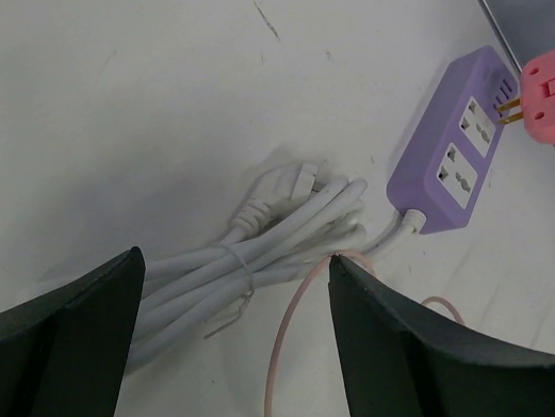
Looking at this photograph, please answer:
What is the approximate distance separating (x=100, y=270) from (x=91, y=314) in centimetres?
2.2

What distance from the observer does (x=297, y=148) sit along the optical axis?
246 millimetres

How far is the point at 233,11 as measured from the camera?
23.6 cm

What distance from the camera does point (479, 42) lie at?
37.9 cm

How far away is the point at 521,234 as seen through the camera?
1.207 feet

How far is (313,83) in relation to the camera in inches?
10.29

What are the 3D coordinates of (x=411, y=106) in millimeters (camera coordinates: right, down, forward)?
(98, -75, 311)

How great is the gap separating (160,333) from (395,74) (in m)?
0.244

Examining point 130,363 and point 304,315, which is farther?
point 304,315

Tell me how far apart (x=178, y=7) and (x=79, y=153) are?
0.096m

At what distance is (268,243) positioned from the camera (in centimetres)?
19.1

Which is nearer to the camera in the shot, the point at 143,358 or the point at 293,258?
the point at 143,358

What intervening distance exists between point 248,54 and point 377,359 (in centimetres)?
19.2

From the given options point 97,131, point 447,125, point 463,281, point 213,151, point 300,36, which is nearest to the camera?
point 97,131

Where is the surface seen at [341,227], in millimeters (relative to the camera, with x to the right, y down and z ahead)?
(33, 10, 219)

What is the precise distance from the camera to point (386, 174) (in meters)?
0.284

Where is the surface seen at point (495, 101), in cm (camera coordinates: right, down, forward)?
(16.1, -7.9, 31.7)

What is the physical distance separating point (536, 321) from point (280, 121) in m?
0.285

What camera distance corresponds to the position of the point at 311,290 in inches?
9.26

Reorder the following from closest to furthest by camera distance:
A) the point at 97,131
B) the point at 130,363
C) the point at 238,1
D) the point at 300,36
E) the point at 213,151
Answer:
1. the point at 130,363
2. the point at 97,131
3. the point at 213,151
4. the point at 238,1
5. the point at 300,36

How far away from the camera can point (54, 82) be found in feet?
0.578

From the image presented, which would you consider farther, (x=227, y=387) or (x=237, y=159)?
(x=237, y=159)

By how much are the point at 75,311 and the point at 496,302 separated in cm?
32.8
